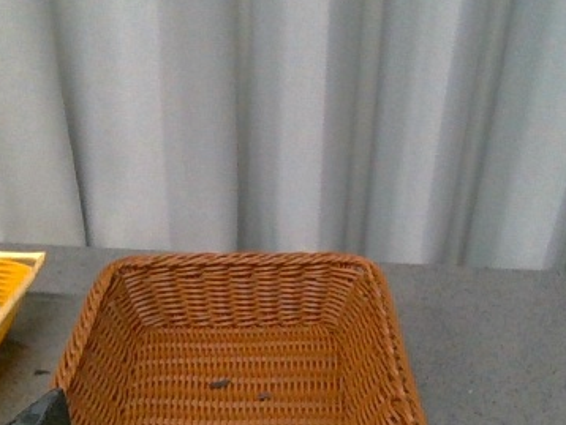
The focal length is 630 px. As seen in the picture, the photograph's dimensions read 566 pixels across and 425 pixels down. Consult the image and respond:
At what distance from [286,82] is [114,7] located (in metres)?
0.18

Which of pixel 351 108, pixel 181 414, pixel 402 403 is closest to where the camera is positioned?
pixel 402 403

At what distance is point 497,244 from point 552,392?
22.9 cm

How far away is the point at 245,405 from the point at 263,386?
2.5 cm

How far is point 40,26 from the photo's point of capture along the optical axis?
0.60 metres

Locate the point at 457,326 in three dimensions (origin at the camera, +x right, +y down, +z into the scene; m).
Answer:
(0.166, 0.109, 0.596)

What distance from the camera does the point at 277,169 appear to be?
679 millimetres

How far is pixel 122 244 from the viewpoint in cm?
72.4

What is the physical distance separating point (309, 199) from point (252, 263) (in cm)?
14.6

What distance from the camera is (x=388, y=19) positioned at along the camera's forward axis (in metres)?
0.63

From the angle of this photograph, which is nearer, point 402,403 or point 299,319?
point 402,403

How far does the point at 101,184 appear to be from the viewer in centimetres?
69.2

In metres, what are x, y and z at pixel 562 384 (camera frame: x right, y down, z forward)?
(0.234, 0.145, 0.523)

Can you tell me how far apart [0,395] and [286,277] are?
0.846 feet

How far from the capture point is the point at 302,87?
2.056 feet

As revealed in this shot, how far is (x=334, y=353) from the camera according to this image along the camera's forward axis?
20.81 inches

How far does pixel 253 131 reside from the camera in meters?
0.67

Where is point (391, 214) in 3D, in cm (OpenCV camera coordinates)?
(12.0, 0.3, 70.6)

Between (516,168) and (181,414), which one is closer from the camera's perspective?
(181,414)

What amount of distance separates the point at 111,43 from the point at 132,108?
6.4cm

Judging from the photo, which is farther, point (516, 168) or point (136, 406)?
point (516, 168)

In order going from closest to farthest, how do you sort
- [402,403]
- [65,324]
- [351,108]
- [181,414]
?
[402,403]
[181,414]
[65,324]
[351,108]

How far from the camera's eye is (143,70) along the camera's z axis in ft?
2.02
